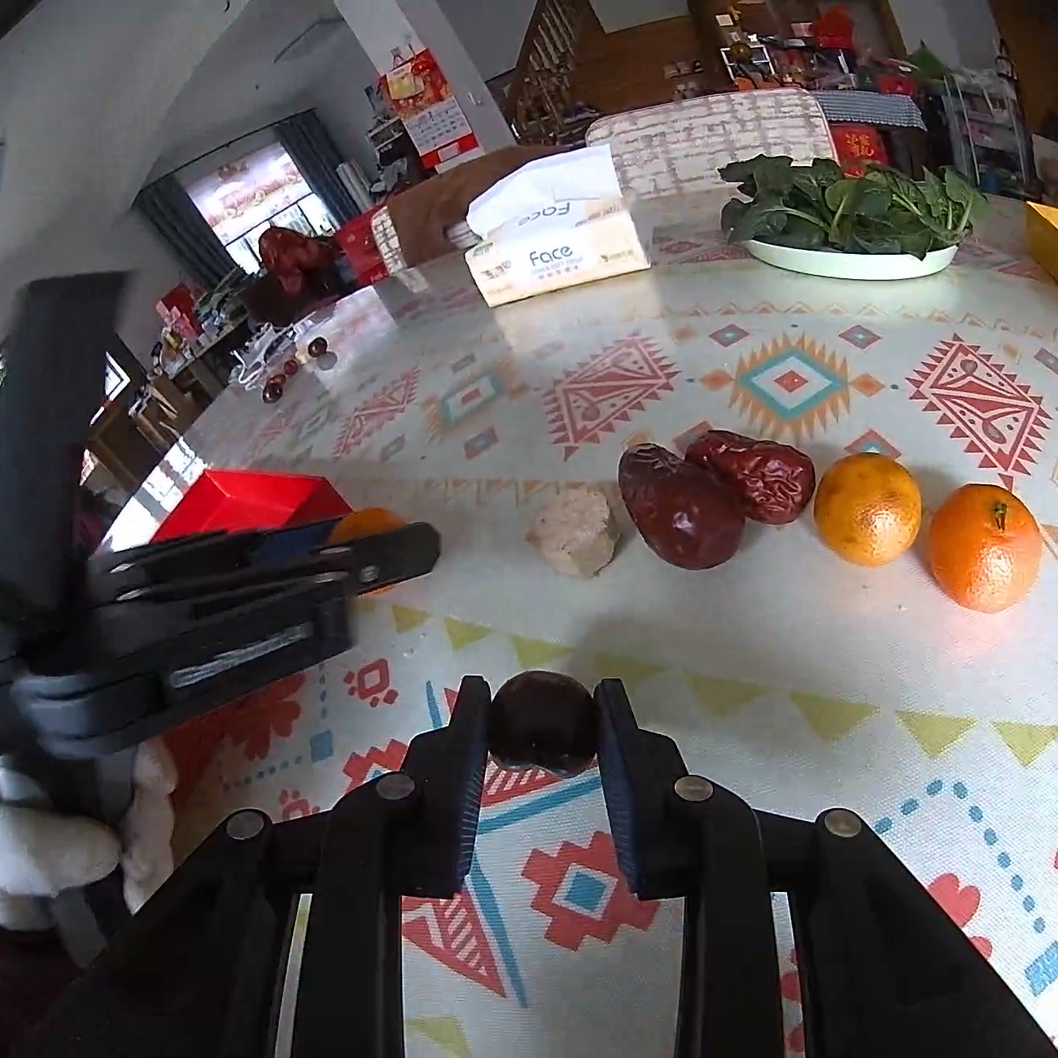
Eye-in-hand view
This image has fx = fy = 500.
Between the tissue box near [568, 244] and the orange near [867, 497], which one is actually smaller? Answer: The orange
What displacement of the dark fruit near [686, 512], in camera-frame left/right, up/down and forward/back, would make it coincide with the tissue box near [568, 244]? Use m. Answer: Left 0.018 meters, up 0.222 meters, forward 0.182 meters
Along the horizontal axis of the image, is the dark fruit near [686, 512] left or right of the red tray near [233, 501]? Answer: Right
The orange near [867, 497] is the destination. Which way should the tissue box near [568, 244] be pushed: left or right? Answer: Right
From what you can see on screen, is the orange near [867, 497] up or down from the tissue box near [568, 244]? Answer: Down
If the gripper fingers can only open to 0.01 meters, is the dark fruit near [686, 512] narrow enough to fit between them? Answer: No
